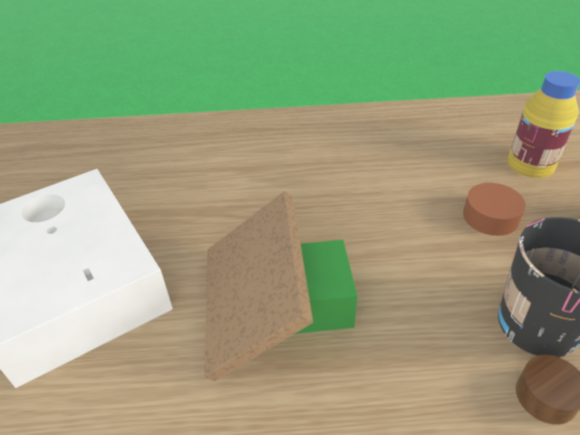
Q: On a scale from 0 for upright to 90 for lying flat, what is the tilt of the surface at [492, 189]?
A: 90 degrees
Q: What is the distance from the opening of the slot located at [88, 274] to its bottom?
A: 0.007 metres
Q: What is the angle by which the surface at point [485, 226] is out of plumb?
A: 0 degrees
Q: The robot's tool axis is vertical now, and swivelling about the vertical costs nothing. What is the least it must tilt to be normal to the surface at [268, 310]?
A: 40 degrees
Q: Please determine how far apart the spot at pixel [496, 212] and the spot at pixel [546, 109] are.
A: 0.114 metres
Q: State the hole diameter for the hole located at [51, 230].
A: 0.008 metres
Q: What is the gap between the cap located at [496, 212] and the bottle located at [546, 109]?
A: 0.054 metres
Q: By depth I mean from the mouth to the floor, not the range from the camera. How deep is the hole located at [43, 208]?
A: 0.017 metres
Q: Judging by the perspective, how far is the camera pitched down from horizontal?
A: 43 degrees
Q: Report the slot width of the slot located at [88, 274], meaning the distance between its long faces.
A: 0.005 metres
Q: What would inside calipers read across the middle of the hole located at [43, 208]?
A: 0.036 metres
